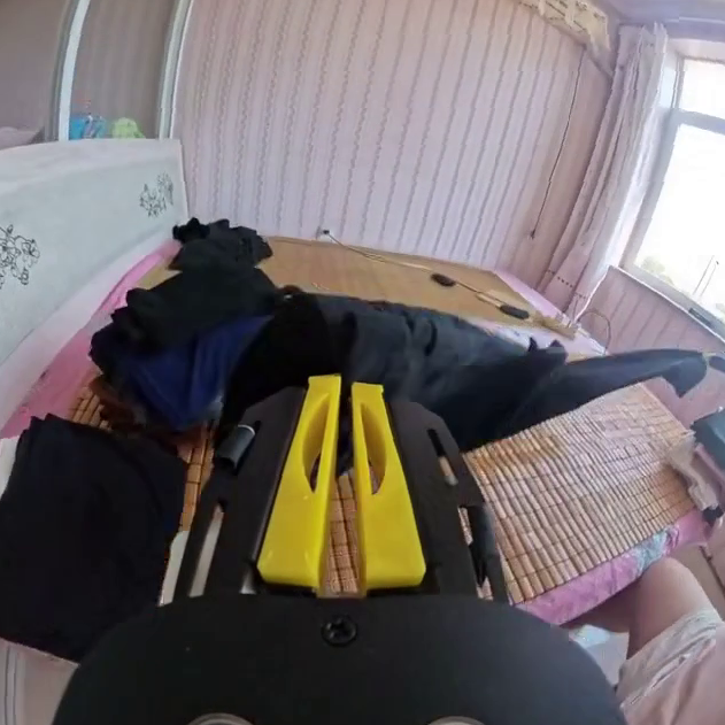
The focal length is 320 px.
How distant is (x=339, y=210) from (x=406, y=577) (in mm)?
1948

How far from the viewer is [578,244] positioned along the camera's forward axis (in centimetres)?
177.2

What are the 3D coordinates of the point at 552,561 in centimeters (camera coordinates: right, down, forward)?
(34.8, 35.4, 46.2)

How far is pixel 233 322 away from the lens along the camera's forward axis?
50.3 centimetres

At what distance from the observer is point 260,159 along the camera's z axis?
60.50 inches

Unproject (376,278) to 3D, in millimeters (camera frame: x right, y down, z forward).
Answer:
(64, -381, 1450)

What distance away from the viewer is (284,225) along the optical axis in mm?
1762

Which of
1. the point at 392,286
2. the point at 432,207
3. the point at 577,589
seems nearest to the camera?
the point at 577,589

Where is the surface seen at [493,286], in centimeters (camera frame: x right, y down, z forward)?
(74.1, -43.0, 172.7)

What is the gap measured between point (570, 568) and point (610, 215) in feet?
6.704

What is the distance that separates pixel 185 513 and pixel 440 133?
204.9 cm

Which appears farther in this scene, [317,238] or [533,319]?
[317,238]

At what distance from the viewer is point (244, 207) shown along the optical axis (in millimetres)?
1667

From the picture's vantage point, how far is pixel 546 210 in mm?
1861

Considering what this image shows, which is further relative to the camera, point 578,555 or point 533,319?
point 533,319

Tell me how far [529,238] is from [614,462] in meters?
1.768

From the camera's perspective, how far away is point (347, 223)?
71.55 inches

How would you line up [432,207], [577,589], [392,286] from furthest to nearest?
[432,207], [392,286], [577,589]

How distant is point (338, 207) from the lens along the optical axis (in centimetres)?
175.6

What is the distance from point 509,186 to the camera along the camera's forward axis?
177.6cm

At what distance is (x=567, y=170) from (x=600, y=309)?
945 mm

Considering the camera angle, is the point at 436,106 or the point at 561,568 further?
the point at 436,106

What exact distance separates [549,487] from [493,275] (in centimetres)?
162.7
